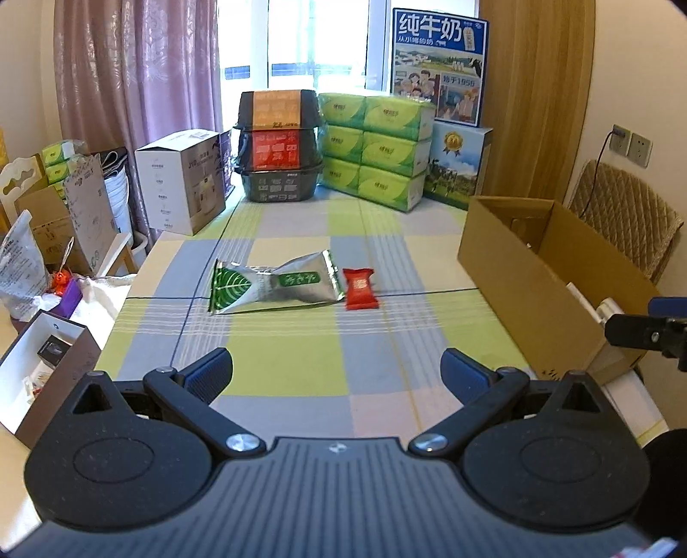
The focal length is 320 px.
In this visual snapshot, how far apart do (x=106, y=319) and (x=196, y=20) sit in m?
1.344

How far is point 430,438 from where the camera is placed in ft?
0.197

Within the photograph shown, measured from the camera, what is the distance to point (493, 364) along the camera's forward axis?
0.371m

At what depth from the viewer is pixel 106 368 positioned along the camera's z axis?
330 millimetres

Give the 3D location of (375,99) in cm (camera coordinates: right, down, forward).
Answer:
(7.9, -36.8, 60.7)

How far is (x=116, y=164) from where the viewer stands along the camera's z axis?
1.192 meters

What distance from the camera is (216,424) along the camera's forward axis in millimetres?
64

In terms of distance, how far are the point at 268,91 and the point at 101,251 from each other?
0.993 metres

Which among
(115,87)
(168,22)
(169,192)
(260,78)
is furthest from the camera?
(260,78)

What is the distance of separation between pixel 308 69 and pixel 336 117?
45.48 inches

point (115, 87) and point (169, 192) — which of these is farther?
point (115, 87)

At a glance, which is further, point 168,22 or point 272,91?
point 168,22

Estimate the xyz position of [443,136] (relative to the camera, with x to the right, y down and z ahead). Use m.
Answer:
(0.247, -0.318, 0.671)

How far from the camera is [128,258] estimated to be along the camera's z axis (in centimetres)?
126.2

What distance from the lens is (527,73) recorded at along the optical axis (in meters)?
0.674

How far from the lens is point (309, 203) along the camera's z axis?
726 mm

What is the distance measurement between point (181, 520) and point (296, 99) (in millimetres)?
693

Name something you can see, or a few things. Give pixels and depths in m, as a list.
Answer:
- red candy [361, 287]: 0.466 m
- silver-green sachet [275, 286]: 0.440 m
